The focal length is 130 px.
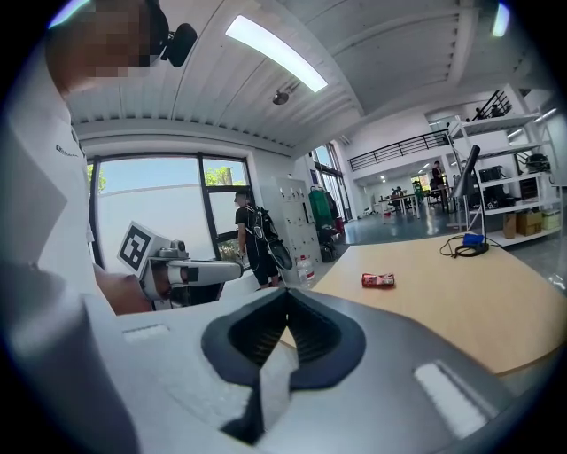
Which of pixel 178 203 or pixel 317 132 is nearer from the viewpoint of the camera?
pixel 178 203

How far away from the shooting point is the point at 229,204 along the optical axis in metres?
2.122

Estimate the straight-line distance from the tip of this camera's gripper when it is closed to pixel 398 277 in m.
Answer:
0.627

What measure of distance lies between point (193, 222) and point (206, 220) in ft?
0.641

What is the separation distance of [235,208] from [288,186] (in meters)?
0.970

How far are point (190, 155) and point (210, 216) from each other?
1043mm

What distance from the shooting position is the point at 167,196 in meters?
1.481

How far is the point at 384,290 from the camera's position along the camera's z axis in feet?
1.412

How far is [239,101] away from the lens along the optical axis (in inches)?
52.59

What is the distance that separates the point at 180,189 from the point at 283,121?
1.956 metres

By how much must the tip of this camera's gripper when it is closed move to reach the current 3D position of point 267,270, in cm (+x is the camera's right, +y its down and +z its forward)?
(-28.8, 58.5, 163.4)

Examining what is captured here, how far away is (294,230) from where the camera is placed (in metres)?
2.101

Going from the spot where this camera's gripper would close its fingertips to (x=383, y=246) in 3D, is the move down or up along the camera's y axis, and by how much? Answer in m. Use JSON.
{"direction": "down", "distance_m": 0.116}

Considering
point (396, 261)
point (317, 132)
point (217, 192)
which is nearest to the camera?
point (396, 261)

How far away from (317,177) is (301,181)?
4.737ft

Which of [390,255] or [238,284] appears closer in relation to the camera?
[390,255]

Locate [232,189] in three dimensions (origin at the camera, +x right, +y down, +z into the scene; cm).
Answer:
(-98.5, -58.9, 217.0)

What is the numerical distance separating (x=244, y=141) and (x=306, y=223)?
5.879 ft

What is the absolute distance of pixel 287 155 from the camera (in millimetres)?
2870

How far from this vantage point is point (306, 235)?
232.0 centimetres

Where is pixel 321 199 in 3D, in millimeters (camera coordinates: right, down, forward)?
(729, -572, 3066)

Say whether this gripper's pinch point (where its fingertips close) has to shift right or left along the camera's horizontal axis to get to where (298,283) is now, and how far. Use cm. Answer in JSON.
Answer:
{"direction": "right", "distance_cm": 13.5}

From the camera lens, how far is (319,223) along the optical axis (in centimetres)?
307.2

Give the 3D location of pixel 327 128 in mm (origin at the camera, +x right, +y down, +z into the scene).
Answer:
(691, -1765, 2139)

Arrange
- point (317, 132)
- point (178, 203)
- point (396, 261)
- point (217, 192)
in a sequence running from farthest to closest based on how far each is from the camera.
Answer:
point (317, 132) → point (217, 192) → point (178, 203) → point (396, 261)

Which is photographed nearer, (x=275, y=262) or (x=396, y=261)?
(x=396, y=261)

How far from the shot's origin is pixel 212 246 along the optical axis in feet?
6.040
